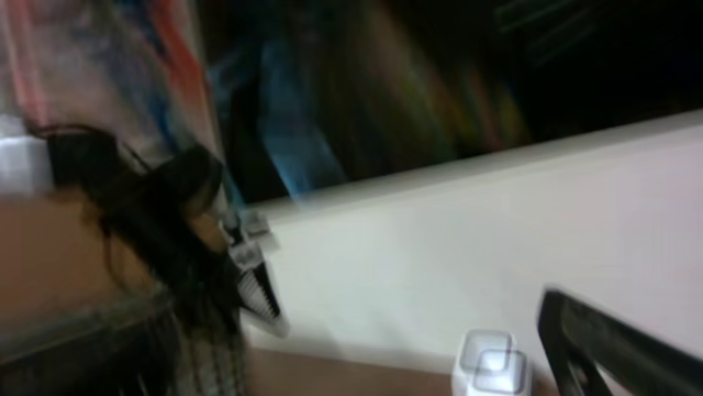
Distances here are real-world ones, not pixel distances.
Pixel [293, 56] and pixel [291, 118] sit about 16cm from each other.
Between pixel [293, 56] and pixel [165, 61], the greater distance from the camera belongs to pixel [165, 61].
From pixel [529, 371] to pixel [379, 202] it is 40cm.
